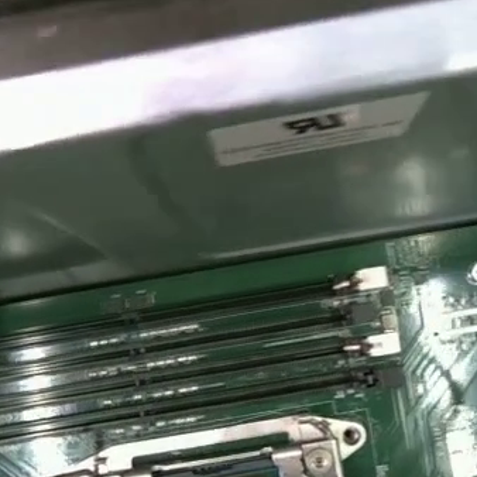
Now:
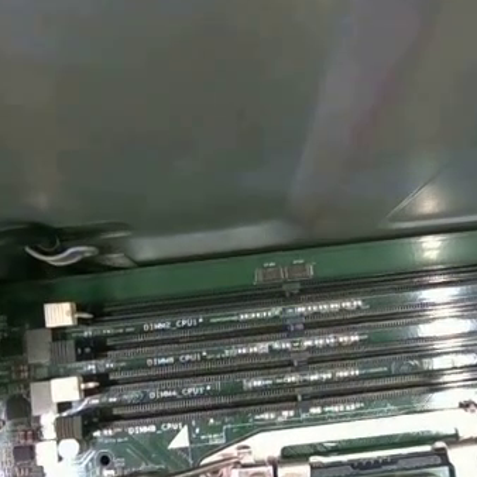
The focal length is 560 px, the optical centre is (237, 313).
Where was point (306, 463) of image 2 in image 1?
[149, 471]
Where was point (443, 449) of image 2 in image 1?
[269, 453]
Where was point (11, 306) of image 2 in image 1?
out of view
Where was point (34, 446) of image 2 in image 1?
out of view
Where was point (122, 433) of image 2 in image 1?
out of view
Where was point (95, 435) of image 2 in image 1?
out of view
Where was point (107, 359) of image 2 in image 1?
out of view
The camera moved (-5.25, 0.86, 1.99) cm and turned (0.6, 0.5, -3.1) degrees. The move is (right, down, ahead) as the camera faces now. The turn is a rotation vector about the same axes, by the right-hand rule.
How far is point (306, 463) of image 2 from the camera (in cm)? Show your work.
Same point in image 1: (149, 471)
Lens distortion: small
Corrected for the turn = (149, 471) rotated by (-0.6, -0.5, 3.1) degrees = (135, 472)
Disparity in x = 135 − 306 = -171 px
Pixels from centre = 135 − 237 = -102 px
Depth = (focal length × move right − pixels from centre × move ahead) / disparity = (560 × (-5.25) − (-102) × 1.99) / (-171) = (-2940 − (-202.98)) / (-171) = -2737.02 / (-171) = 16.0 cm
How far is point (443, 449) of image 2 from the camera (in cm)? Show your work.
Same point in image 1: (269, 453)
Lens distortion: small
Corrected for the turn = (269, 453) rotated by (-0.6, -0.5, 3.1) degrees = (256, 461)
Disparity in x = 256 − 443 = -187 px
Pixels from centre = 256 − 237 = 19 px
Depth = (focal length × move right − pixels from centre × move ahead) / disparity = (560 × (-5.25) − 19 × 1.99) / (-187) = (-2940 − 37.81) / (-187) = -2977.81 / (-187) = 15.9 cm
